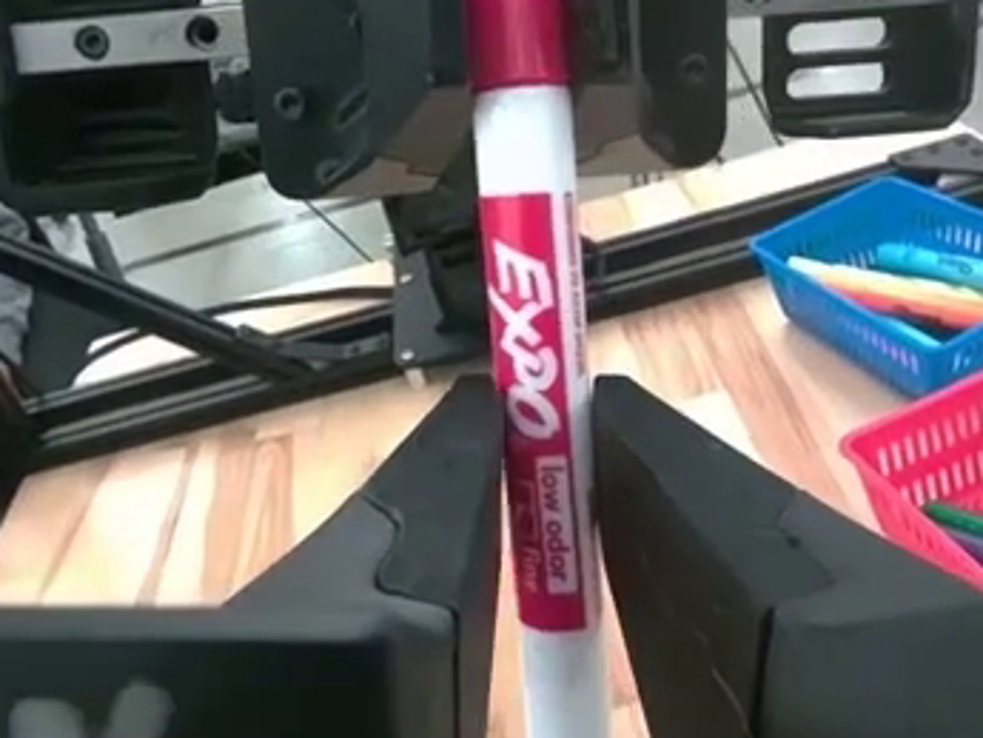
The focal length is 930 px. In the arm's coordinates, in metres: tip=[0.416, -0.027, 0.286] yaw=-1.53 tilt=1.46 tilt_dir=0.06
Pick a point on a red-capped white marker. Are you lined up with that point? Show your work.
Red-capped white marker: at (508, 158)
Going straight down, the gripper lands at: (541, 404)
Error right in the image: about 0.002 m
Error up in the image: about 0.006 m
Image right, in the arm's axes = (cos(yaw), sin(yaw)) = (cos(-1.53), sin(-1.53)) = (0.041, -0.999)
Image up, in the arm's axes = (-sin(yaw), cos(yaw)) = (0.999, 0.041)
Move = error right * image right + error up * image up = 0.002 * (0.041, -0.999) + 0.006 * (0.999, 0.041) = (0.006, -0.002) m
Target = tip + move = (0.416, -0.027) + (0.006, -0.002) = (0.422, -0.029) m
Distance to move = sqrt(0.006^2 + (-0.002)^2) = 0.006 m
Lined up (within 0.02 m)? 0.006 < 0.02, so yes
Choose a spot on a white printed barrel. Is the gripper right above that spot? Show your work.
White printed barrel: at (537, 414)
Going straight down, the gripper lands at: (541, 404)
Error right in the image: about 0.000 m
Error up in the image: about -0.007 m
Image right, in the arm's axes = (cos(yaw), sin(yaw)) = (cos(-1.53), sin(-1.53)) = (0.041, -0.999)
Image up, in the arm's axes = (-sin(yaw), cos(yaw)) = (0.999, 0.041)
Move = error right * image right + error up * image up = 0.000 * (0.041, -0.999) + (-0.007) * (0.999, 0.041) = (-0.007, 0.000) m
Target = tip + move = (0.416, -0.027) + (-0.007, 0.000) = (0.409, -0.027) m
Distance to move = sqrt((-0.007)^2 + 0.000^2) = 0.007 m
Lined up (within 0.02 m)? 0.007 < 0.02, so yes
